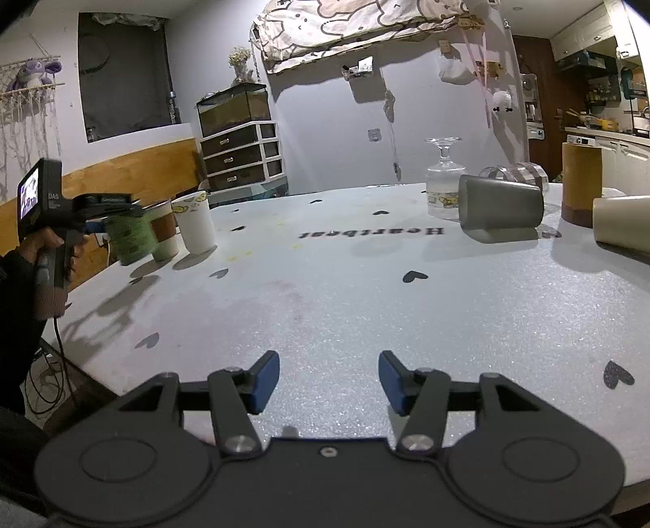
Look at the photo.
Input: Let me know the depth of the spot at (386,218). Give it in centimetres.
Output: 46.1 centimetres.
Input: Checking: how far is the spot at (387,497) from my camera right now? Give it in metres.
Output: 0.041 metres.
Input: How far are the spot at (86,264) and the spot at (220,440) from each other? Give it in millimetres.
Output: 1293 millimetres.
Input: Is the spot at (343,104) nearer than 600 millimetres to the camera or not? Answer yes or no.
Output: No.
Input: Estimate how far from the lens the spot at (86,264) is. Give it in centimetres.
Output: 91.3 centimetres.
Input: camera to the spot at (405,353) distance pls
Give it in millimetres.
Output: 190 millimetres.
